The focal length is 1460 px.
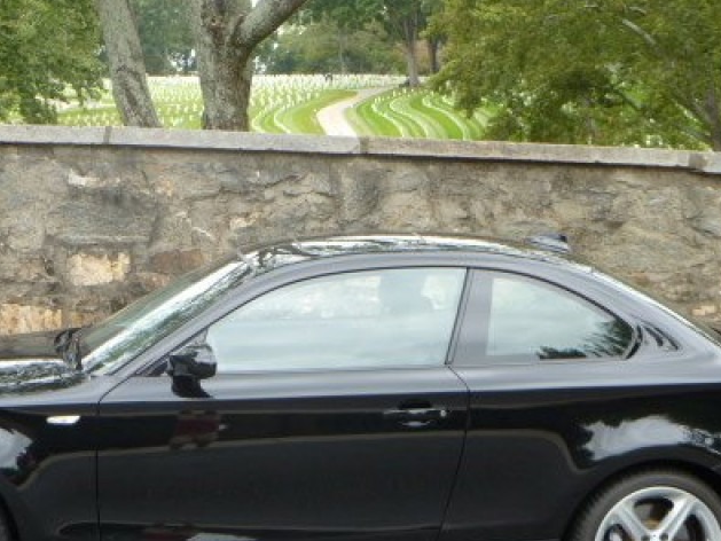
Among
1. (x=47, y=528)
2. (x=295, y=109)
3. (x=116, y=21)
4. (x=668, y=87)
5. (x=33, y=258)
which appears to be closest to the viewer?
(x=47, y=528)

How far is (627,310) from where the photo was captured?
5476 mm

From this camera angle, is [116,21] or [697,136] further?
[697,136]

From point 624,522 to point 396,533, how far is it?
32.4 inches

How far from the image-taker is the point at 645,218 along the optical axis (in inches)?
336

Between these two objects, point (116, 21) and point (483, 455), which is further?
point (116, 21)

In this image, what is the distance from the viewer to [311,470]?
16.7 feet

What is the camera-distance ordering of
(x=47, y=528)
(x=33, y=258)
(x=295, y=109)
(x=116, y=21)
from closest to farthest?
1. (x=47, y=528)
2. (x=33, y=258)
3. (x=116, y=21)
4. (x=295, y=109)

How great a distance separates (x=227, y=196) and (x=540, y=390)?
11.1ft

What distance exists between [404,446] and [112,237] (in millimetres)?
3446

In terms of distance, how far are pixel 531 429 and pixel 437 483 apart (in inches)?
15.2

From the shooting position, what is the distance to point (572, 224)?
8501 mm

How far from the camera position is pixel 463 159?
331 inches

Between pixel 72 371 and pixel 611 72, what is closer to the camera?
pixel 72 371

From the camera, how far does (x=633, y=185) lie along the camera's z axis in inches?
336

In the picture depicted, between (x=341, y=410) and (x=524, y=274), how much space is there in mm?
896

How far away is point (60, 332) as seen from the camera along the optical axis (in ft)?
20.2

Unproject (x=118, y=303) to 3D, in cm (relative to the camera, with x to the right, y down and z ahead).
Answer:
(-135, 18, 810)

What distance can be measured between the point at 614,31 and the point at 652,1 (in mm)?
1355

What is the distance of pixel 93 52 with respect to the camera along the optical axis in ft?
158

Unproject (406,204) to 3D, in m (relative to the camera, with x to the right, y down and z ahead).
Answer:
(0.26, -0.38, 8.37)

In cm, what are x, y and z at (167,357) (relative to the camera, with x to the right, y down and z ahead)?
(-68, 30, 511)

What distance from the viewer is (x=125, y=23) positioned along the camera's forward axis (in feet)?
51.6
